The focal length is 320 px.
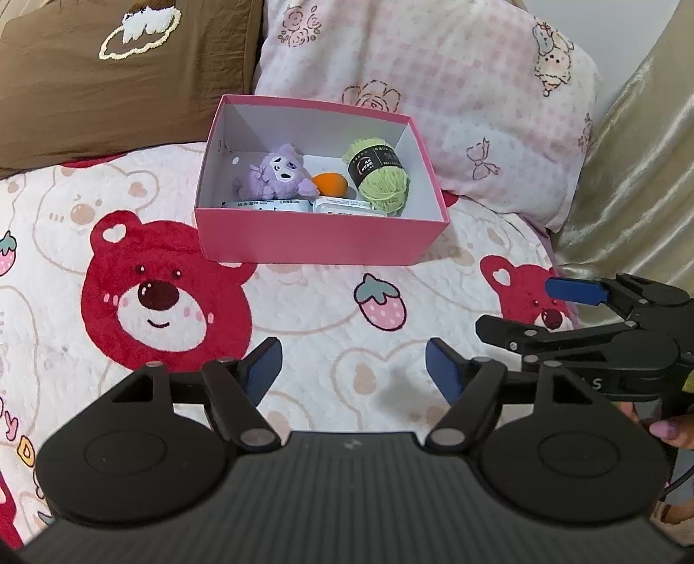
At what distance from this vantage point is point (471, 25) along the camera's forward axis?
1.211 feet

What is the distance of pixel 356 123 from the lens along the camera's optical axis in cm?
45.1

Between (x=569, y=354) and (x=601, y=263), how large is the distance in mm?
852

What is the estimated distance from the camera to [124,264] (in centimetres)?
32.9

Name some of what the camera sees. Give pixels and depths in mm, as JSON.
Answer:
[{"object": "orange ball", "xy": [331, 183], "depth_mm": 444}, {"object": "purple plush", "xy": [278, 176], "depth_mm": 417}, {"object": "bedspread", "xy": [304, 313], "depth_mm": 374}, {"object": "brown pillow", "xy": [122, 78], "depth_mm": 334}, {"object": "pink pillow", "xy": [434, 87], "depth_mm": 442}, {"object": "pink box", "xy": [321, 239], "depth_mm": 359}]

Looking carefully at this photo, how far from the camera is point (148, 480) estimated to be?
4.1 centimetres

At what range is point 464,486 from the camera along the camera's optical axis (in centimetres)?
4.6

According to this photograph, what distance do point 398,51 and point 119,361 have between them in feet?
1.787

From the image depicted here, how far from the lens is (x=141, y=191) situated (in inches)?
15.09

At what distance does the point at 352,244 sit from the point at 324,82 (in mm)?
261

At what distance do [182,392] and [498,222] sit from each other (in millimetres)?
570

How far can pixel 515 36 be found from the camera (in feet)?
1.225

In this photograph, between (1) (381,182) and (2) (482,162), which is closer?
(1) (381,182)

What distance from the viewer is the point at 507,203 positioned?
53.8cm

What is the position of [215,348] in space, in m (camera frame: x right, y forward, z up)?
(-0.146, 0.322, -0.086)

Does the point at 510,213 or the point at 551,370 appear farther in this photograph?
the point at 510,213

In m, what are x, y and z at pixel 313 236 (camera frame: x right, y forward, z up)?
(-0.041, 0.352, 0.035)

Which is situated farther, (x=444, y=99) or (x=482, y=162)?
(x=482, y=162)
